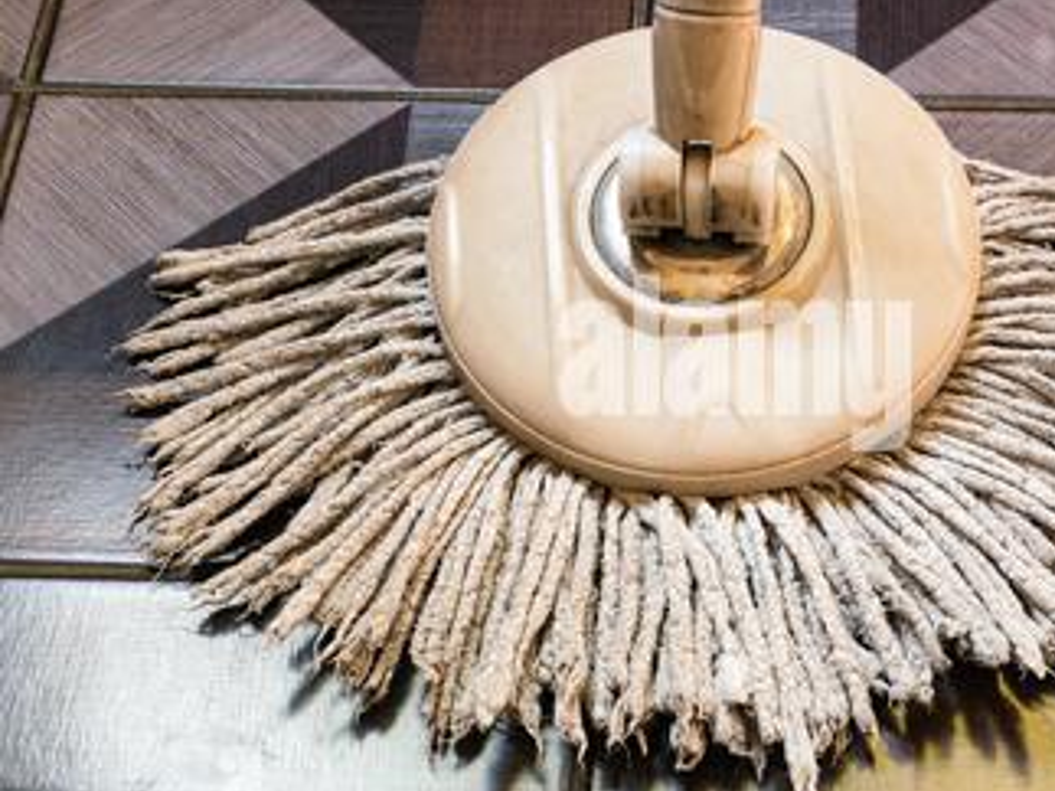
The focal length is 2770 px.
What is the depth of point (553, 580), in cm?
81.8
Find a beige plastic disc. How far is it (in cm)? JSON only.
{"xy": [677, 351], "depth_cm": 82.5}
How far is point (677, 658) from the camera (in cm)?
80.8
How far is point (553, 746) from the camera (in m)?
0.831
